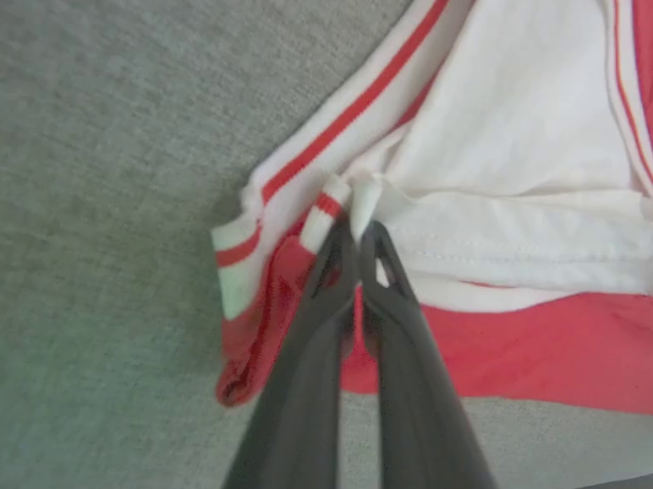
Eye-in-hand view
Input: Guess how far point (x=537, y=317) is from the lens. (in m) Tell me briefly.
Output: 0.169 m or so.
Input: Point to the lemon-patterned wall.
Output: This image doesn't seem to have a lemon-patterned wall in it.
